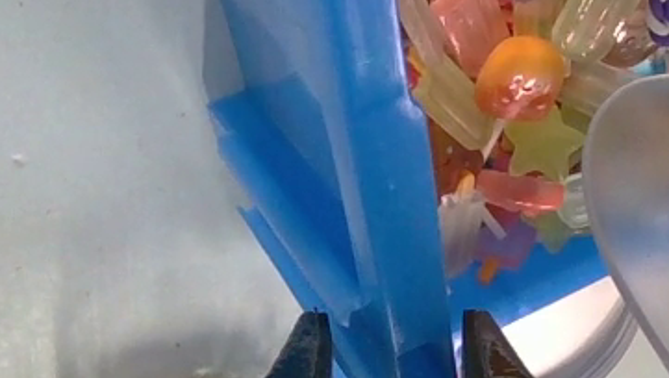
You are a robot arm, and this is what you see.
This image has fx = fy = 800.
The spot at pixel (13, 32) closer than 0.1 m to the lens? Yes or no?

no

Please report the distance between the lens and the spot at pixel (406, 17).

0.177 m.

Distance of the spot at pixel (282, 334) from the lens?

Its depth is about 0.257 m.

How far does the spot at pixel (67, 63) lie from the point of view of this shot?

It's roughly 0.196 m from the lens.

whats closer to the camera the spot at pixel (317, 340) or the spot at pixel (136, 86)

Pretty sure it's the spot at pixel (317, 340).

